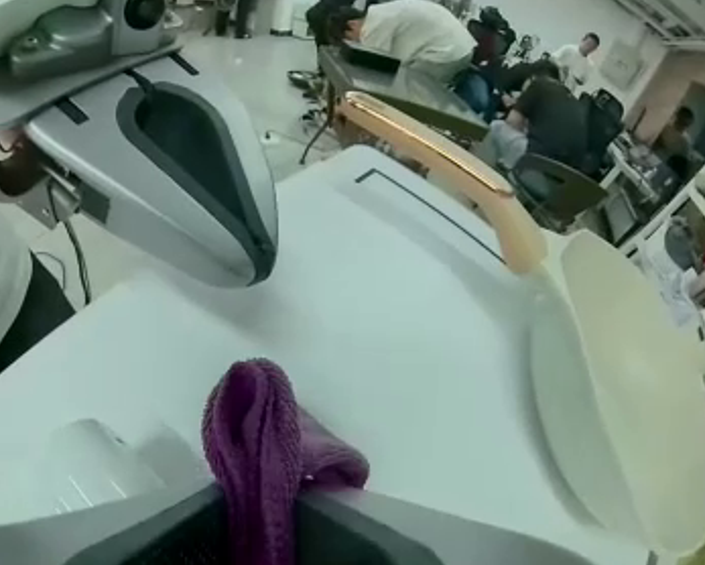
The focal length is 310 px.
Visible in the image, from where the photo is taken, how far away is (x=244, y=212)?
4.65 inches

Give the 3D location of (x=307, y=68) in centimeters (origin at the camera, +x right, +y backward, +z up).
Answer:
(-34.0, -298.3, 226.2)

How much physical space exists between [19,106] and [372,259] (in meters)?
0.28

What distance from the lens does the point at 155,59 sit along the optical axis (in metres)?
0.11

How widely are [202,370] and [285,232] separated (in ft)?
0.50

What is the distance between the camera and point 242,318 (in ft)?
0.70

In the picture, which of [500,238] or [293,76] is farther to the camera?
[293,76]

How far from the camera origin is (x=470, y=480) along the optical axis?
0.20m

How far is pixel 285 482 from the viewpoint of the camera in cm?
7.9

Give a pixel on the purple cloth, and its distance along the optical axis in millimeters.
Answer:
[267, 462], 81 millimeters

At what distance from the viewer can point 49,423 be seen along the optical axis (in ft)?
0.38

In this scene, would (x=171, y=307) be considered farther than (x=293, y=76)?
No

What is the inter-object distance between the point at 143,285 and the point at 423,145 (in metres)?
0.23

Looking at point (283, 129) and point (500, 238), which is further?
point (283, 129)

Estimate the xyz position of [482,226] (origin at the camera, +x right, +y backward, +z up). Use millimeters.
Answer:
(171, -415, 74)

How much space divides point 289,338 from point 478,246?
270 millimetres

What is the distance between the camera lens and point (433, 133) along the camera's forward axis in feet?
0.79

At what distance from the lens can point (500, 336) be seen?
0.30 metres
